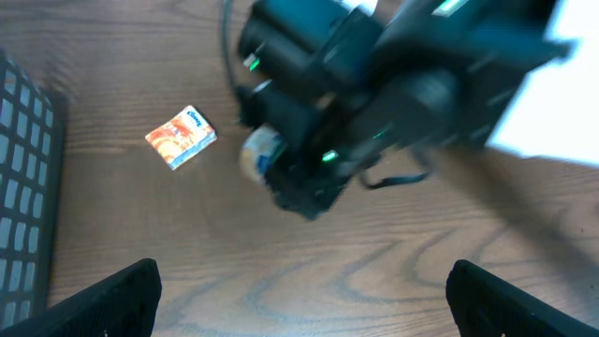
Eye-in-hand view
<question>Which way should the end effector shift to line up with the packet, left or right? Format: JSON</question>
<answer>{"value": "left"}</answer>
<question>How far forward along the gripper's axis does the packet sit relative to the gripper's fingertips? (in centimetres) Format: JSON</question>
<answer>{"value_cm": 29}</answer>
